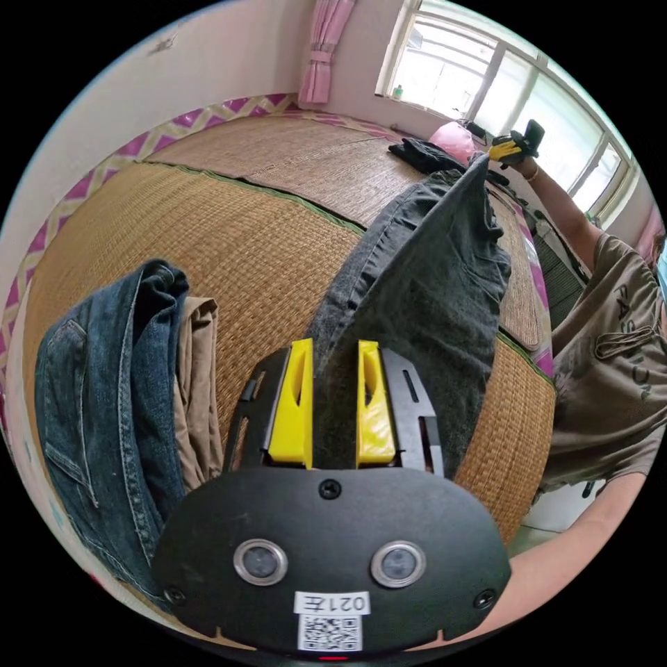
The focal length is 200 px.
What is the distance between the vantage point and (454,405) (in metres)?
0.211

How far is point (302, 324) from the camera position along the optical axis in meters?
0.220

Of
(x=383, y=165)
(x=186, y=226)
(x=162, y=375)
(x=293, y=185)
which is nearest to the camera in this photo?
(x=162, y=375)

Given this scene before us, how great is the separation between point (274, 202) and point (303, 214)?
0.231 feet

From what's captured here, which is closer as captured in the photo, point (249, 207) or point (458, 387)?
point (458, 387)

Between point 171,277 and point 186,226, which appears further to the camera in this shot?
point 186,226

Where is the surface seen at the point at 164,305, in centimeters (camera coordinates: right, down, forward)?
(-16.7, -3.2, 14.5)

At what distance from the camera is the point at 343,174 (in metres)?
0.397

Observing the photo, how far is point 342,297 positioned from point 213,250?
0.685 feet

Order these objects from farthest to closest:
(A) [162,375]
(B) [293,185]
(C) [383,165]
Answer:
1. (C) [383,165]
2. (B) [293,185]
3. (A) [162,375]

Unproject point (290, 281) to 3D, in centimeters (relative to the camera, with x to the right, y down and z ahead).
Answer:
(-5.7, -7.2, 23.9)

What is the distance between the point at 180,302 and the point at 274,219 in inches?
8.11

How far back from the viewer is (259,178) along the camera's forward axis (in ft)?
1.131

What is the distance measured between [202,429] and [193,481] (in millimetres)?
52

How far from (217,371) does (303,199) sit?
0.338m

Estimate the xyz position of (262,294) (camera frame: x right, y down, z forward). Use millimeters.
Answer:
(-90, -53, 226)

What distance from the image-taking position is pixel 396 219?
321 millimetres

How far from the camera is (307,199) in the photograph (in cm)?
32.1

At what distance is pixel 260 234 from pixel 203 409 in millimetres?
253

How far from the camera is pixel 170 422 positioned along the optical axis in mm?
123

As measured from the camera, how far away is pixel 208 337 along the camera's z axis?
18.7 centimetres

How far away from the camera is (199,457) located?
0.455 feet

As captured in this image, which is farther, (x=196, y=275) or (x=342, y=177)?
(x=342, y=177)
